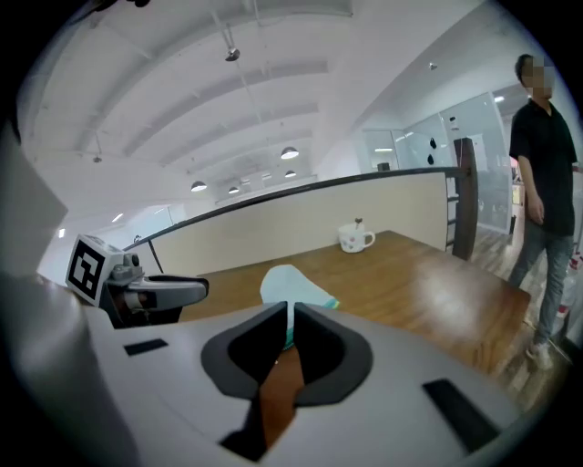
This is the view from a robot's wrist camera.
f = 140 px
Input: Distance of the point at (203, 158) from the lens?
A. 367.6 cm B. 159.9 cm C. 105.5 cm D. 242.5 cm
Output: A
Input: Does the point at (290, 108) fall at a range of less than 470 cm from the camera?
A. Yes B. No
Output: A
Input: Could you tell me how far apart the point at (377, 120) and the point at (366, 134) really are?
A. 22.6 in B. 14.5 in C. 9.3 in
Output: A
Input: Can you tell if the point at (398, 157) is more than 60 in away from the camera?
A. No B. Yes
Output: B
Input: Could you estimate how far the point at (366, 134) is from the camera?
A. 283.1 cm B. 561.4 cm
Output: A
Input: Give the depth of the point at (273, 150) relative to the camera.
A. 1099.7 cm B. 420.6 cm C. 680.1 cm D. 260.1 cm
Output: B
